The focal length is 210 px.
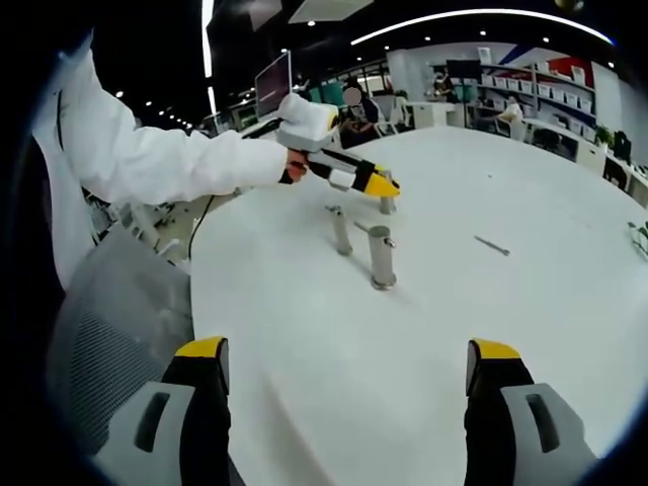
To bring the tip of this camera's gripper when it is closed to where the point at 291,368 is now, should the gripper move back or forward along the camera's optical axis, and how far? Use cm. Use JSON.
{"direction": "forward", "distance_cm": 3.7}

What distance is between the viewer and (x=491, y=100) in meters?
3.03

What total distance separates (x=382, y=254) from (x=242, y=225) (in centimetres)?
32.1

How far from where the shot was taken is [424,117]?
2.72 m

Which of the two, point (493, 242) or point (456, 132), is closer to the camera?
point (493, 242)

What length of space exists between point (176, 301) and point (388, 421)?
1.030ft

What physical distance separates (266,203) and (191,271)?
0.745ft

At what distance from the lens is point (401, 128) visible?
3047 mm

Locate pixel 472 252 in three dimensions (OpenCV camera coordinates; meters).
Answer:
(0.160, 0.006, 0.219)

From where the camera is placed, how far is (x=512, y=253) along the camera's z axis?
19.8cm

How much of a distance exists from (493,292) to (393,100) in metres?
3.60

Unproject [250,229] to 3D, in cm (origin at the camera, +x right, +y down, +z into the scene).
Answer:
(-16.2, -3.4, 37.7)

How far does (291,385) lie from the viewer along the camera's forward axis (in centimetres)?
14.9

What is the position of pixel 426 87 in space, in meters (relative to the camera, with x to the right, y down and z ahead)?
(2.200, -3.946, 3.865)

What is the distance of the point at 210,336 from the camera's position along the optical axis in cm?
20.1

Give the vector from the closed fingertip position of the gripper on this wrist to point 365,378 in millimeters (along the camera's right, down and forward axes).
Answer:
(17, 41, 19)

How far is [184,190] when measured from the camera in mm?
234

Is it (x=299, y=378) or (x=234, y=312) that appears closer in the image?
(x=299, y=378)

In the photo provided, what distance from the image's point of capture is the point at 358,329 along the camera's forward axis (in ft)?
0.60

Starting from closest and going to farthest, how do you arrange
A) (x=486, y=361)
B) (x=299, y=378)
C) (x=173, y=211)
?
1. (x=486, y=361)
2. (x=299, y=378)
3. (x=173, y=211)

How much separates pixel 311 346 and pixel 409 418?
0.346ft

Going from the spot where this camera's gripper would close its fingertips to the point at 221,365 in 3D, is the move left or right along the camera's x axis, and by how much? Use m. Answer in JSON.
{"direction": "left", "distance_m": 0.059}

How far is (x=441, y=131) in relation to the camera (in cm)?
76.7

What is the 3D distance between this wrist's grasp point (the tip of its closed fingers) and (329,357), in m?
0.05

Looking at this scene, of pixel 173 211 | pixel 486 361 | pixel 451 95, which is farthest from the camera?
pixel 173 211

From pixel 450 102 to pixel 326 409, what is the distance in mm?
4617
